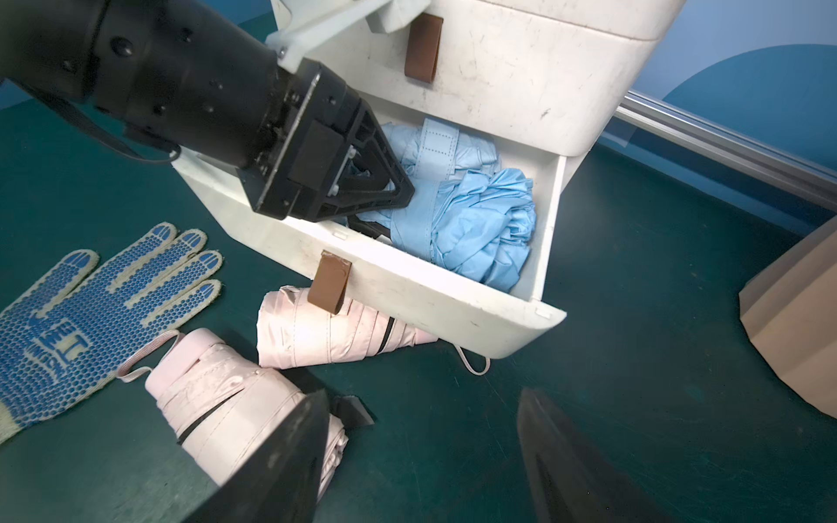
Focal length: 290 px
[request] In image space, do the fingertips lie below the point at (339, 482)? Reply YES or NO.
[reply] NO.
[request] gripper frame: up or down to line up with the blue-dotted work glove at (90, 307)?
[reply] Down.
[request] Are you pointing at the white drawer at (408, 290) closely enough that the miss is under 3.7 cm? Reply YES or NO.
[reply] YES.
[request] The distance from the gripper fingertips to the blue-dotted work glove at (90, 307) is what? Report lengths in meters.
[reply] 0.366 m.
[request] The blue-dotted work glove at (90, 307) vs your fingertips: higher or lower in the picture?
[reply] Higher.
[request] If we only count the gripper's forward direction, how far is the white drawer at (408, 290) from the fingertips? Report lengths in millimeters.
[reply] 95 mm.
